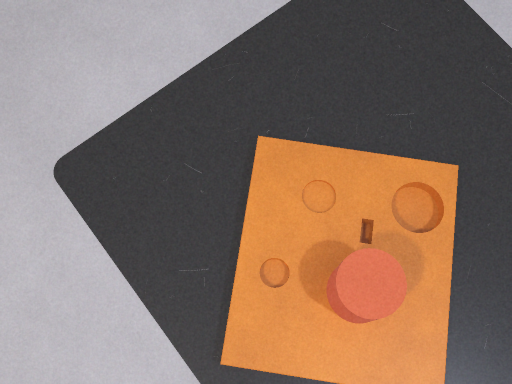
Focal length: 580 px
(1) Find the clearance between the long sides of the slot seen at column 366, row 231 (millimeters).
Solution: 8 millimeters
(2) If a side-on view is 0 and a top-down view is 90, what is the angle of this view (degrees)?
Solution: 74 deg
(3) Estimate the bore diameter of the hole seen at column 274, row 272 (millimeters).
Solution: 19 millimeters
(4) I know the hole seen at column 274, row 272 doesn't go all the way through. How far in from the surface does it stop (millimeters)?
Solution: 7 millimeters
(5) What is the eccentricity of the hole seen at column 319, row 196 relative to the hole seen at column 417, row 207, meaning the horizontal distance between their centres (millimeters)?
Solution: 65 millimeters
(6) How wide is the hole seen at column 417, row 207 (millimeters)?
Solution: 34 millimeters
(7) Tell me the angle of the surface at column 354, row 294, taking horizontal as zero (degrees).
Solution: 0 deg
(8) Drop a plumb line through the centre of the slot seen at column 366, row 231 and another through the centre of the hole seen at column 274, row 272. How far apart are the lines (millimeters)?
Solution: 65 millimeters
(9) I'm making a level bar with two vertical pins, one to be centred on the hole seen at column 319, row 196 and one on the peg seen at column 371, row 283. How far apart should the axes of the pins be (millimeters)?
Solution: 66 millimeters
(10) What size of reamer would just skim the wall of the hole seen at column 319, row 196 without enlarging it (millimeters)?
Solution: 23 millimeters
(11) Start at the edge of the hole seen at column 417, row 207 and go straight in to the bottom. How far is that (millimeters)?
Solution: 12 millimeters
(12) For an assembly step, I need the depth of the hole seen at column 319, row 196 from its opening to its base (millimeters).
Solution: 3 millimeters
